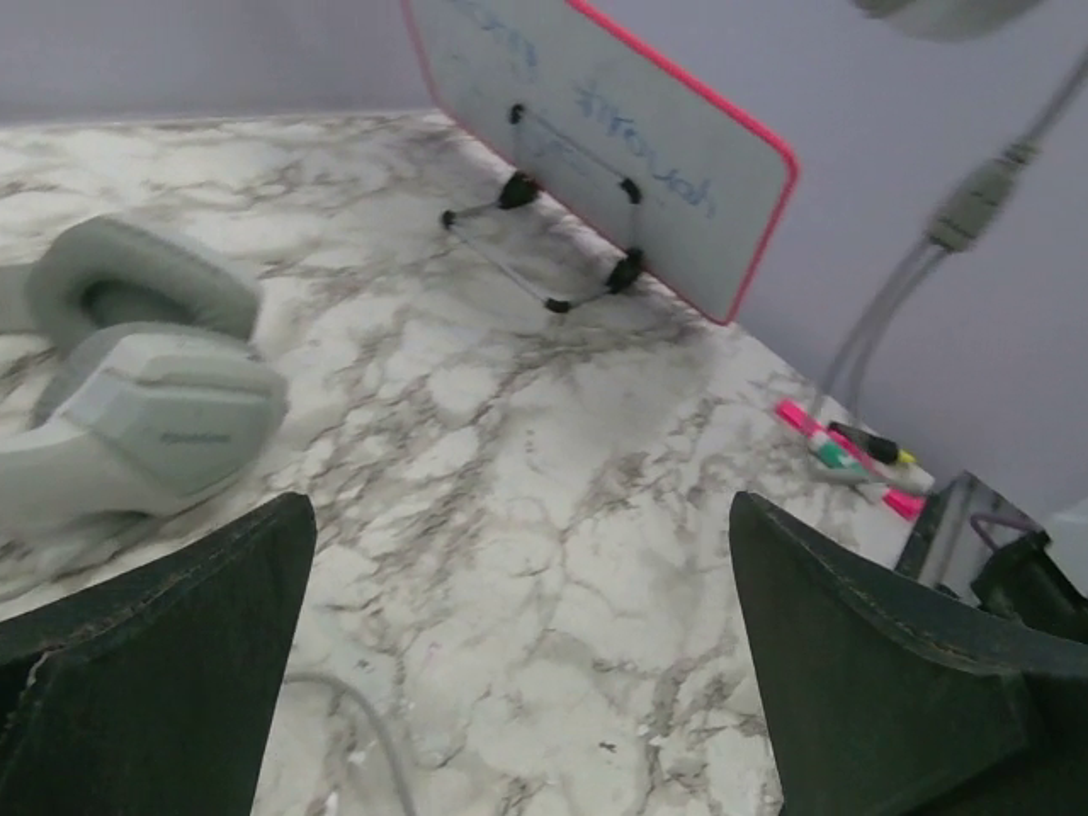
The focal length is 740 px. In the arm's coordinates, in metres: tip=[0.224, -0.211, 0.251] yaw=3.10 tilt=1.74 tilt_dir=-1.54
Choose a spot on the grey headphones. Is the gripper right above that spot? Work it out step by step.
Grey headphones: pixel (84, 391)
Going straight down, the gripper lands: below the picture
Error right in the picture ≈ -0.150 m
Error up in the picture ≈ 0.150 m
Picture right, in the arm's axes = (cos(yaw), sin(yaw)) = (cos(3.10), sin(3.10)) = (-0.999, 0.042)
Picture up, in the arm's axes = (-sin(yaw), cos(yaw)) = (-0.042, -0.999)
Move = error right * picture right + error up * picture up = -0.150 * (-0.999, 0.042) + 0.150 * (-0.042, -0.999) = (0.144, -0.156) m
Target = tip + move = (0.224, -0.211) + (0.144, -0.156) = (0.368, -0.367) m
Length of the move = sqrt(0.144^2 + (-0.156)^2) = 0.212 m
Lined up (within 0.02 m)? 0.212 >= 0.02, so no
